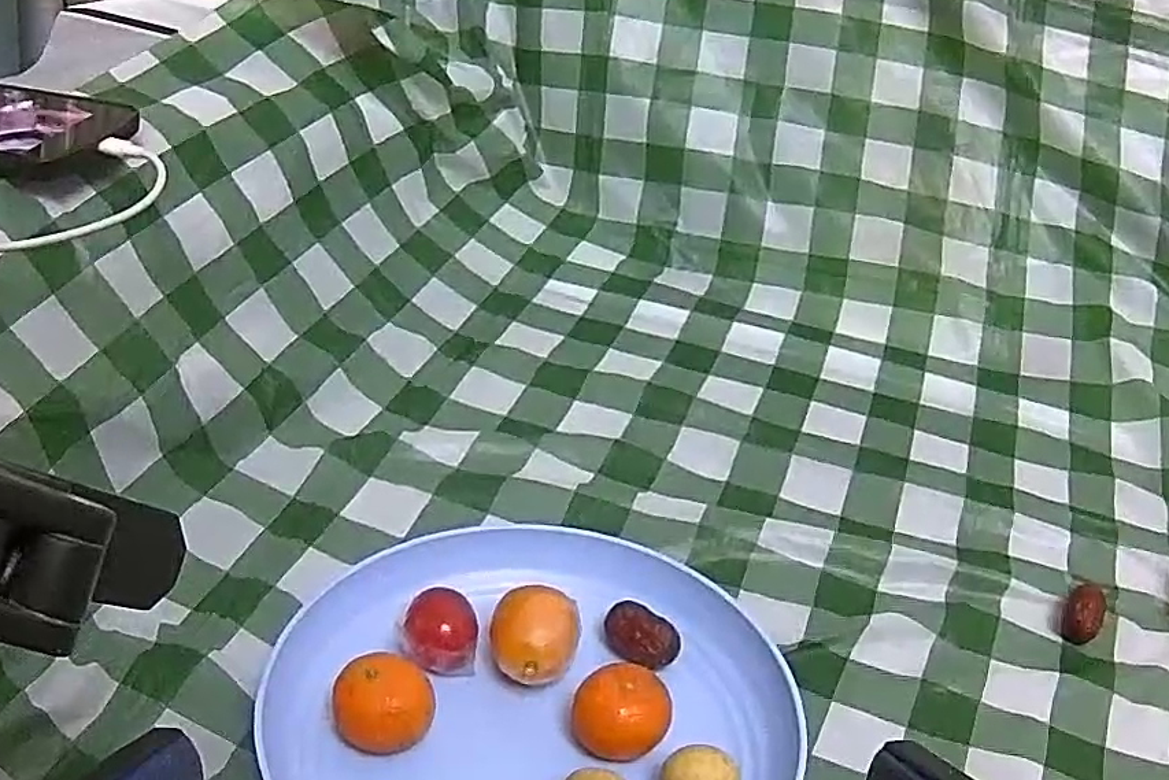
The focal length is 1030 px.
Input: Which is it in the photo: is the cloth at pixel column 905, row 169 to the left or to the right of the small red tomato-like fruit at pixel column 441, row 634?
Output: Right
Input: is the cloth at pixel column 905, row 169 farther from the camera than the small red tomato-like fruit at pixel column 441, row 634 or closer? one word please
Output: Farther
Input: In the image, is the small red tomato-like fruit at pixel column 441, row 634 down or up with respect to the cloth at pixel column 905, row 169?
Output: Down
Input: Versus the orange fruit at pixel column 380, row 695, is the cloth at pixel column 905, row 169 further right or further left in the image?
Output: Right
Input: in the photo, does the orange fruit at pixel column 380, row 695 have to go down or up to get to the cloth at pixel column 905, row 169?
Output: Up
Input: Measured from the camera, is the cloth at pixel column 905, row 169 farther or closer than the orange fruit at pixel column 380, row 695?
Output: Farther
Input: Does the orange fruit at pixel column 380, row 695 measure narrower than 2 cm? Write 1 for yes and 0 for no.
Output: 0
